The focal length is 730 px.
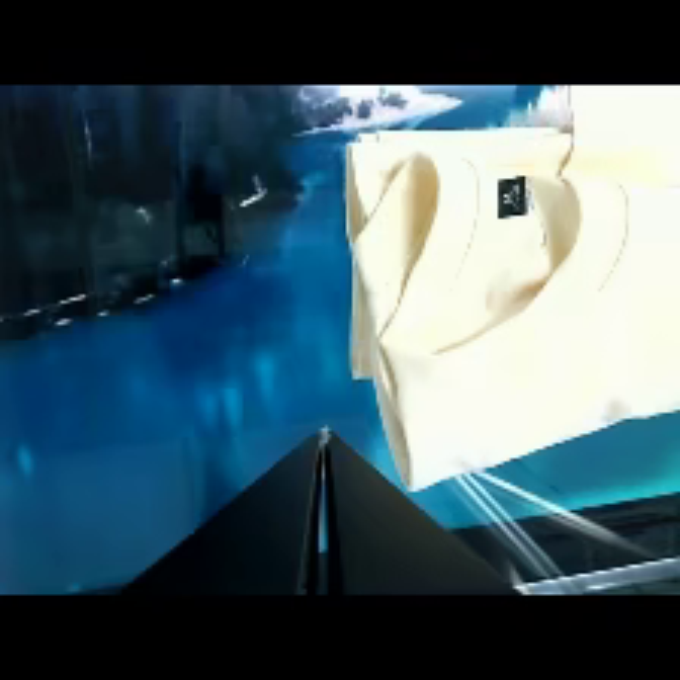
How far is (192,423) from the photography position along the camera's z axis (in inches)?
14.25

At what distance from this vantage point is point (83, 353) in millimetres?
346

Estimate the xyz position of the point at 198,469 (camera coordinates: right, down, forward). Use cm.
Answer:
(-5.9, 5.9, 36.8)

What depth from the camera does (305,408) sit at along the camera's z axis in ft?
1.201

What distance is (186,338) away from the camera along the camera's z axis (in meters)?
0.351

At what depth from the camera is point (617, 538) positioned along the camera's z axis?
409 mm

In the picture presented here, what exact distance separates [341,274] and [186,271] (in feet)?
0.242

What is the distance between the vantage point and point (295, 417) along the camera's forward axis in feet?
1.202

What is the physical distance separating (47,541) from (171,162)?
197 mm

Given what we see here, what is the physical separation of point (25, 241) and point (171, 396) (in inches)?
3.85

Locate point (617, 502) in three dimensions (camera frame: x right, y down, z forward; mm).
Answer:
(167, 83, 404)

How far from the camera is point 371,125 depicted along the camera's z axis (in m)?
0.341

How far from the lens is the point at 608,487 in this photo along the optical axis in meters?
0.401

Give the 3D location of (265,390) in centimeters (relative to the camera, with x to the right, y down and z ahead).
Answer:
(-2.5, 1.9, 36.2)

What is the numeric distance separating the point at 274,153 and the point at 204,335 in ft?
0.302

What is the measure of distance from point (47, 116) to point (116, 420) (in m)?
0.143

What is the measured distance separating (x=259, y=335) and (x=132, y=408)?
0.072m

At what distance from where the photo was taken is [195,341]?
35.2cm
